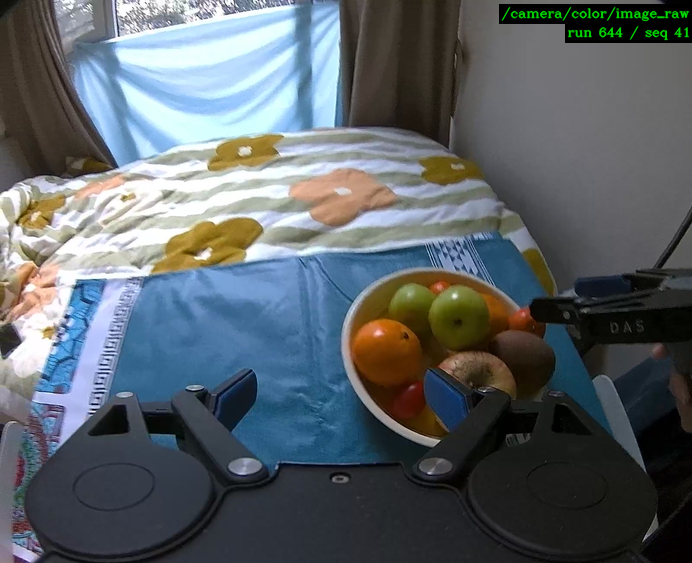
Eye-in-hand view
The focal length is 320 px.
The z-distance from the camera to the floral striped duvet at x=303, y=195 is thirty-four inches.
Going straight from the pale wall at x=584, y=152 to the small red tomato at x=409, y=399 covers thirty-five inches.
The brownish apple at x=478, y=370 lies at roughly nine inches from the camera.
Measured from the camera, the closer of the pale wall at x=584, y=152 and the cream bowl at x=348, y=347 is the cream bowl.
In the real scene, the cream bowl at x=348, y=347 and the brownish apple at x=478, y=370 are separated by four inches, point to point.
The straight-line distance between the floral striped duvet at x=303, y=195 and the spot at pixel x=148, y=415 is thirty-three inches.
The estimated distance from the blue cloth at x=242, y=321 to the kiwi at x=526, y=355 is eleven inches.
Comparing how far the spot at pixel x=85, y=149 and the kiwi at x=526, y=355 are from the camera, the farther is the spot at pixel x=85, y=149.
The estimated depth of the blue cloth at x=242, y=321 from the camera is thirteen inches.
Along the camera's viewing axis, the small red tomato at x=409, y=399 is ten inches out.
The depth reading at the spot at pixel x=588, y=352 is twenty-nine inches.
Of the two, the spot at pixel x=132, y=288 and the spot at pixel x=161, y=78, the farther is the spot at pixel x=161, y=78.
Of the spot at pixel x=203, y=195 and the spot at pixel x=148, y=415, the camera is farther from the spot at pixel x=203, y=195.
